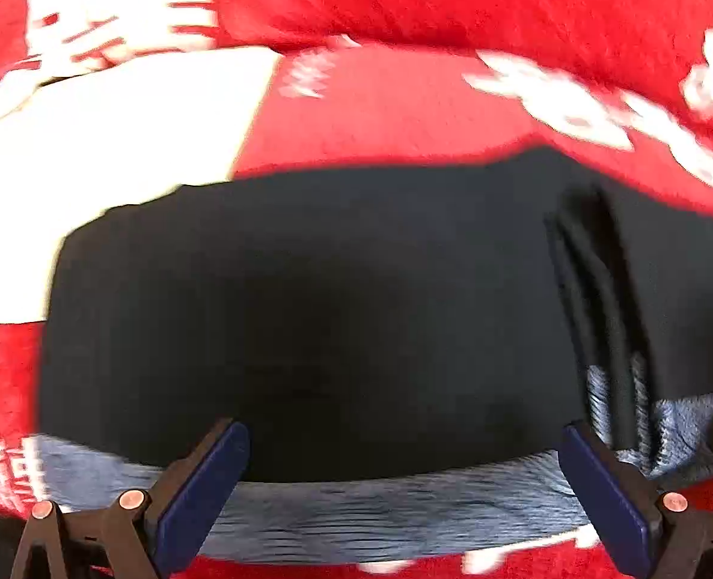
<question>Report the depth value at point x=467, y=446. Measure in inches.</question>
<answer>4.8</answer>
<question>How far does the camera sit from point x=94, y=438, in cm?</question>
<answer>12.4</answer>
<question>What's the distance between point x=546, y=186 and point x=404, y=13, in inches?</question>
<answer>11.7</answer>
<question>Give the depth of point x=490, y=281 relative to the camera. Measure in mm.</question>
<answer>156</answer>
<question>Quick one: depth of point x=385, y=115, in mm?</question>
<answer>263</answer>
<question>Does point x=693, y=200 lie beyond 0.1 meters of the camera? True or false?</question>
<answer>true</answer>
